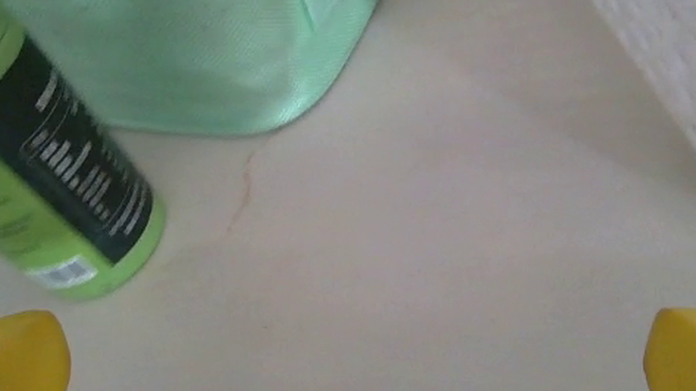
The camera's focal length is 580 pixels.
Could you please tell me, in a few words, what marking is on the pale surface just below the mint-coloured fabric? A faint reddish-orange streak
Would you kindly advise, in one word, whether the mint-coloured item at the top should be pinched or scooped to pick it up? Pinched
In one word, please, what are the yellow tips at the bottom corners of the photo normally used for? Gripping
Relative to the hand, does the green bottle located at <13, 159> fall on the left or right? left
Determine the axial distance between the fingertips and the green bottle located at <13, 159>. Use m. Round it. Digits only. 0.06
